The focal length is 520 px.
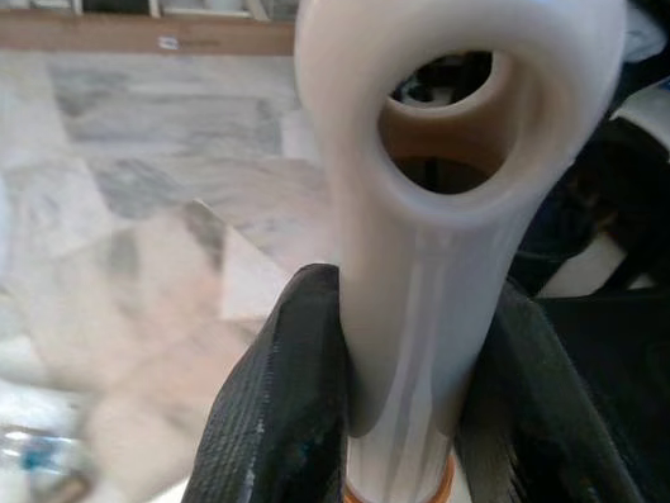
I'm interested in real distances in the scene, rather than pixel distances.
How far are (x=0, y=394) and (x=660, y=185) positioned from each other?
1083 millimetres

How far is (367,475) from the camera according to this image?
0.091 m

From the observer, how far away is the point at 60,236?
3.412ft

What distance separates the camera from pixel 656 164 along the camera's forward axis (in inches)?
31.73

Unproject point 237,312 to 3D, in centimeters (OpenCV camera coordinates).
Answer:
(-18.3, 11.4, 98.1)

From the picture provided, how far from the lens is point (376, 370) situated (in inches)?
2.75

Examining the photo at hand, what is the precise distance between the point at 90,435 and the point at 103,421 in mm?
26

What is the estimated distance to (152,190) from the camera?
116.8 centimetres

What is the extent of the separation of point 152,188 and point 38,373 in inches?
18.72

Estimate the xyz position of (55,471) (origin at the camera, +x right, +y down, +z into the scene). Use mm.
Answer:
(-392, 310, 740)

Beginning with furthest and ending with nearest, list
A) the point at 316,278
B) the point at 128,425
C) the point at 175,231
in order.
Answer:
the point at 175,231
the point at 128,425
the point at 316,278

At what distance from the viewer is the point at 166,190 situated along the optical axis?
3.854 ft

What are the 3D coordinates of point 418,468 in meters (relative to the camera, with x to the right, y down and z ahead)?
(0.015, 0.038, 0.089)

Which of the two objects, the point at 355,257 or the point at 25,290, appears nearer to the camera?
the point at 355,257

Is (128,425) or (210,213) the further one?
(210,213)

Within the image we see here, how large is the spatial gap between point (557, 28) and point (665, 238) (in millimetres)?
963

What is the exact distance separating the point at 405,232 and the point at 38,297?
103.6cm

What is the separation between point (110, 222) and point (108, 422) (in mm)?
438

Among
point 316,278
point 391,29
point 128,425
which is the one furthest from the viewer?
point 128,425

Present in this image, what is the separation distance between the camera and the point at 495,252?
0.059m

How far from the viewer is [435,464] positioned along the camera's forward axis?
90mm

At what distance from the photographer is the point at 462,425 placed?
84mm
